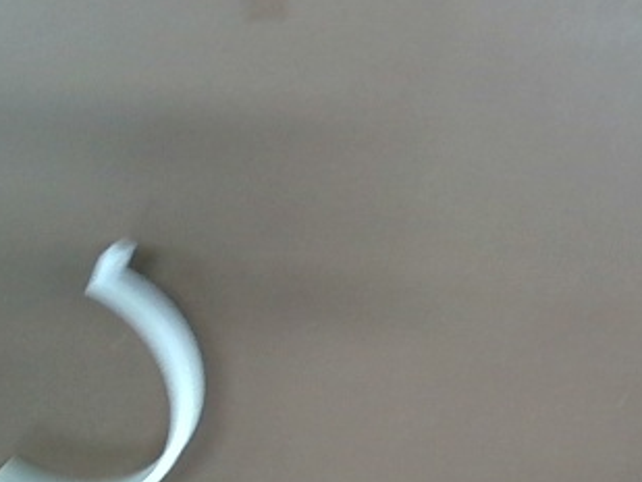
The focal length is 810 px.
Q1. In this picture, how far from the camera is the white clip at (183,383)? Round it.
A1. About 50 centimetres.

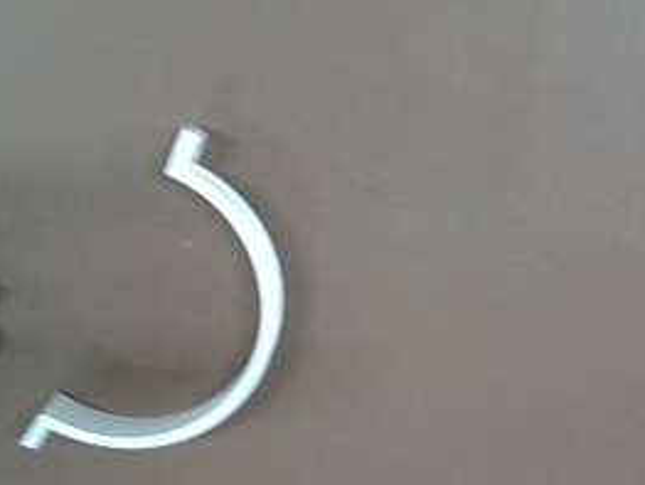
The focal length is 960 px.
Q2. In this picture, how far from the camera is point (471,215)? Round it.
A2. About 50 centimetres.

